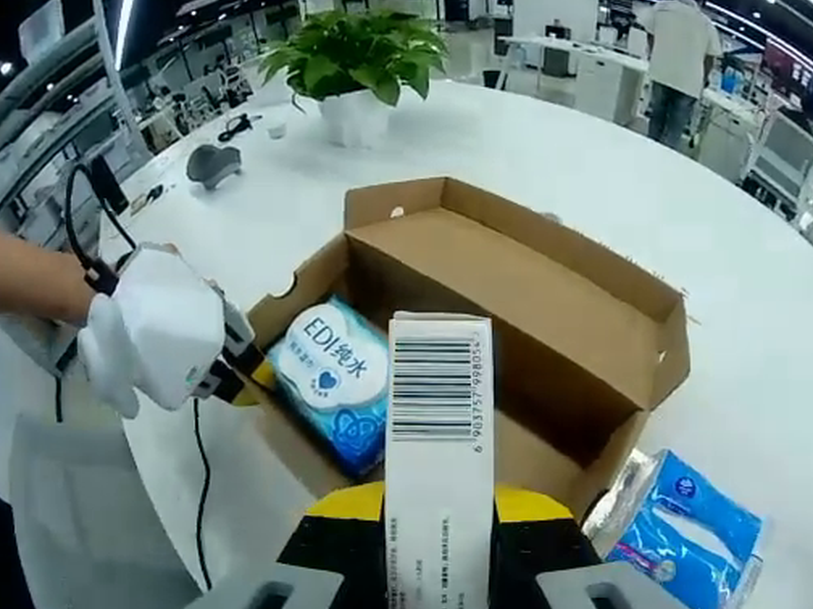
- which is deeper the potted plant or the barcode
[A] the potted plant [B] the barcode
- A
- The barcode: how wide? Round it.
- 2 cm
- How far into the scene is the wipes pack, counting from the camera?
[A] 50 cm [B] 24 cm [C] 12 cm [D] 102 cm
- B
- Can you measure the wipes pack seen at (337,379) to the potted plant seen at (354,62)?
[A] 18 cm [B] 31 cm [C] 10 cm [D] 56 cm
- D
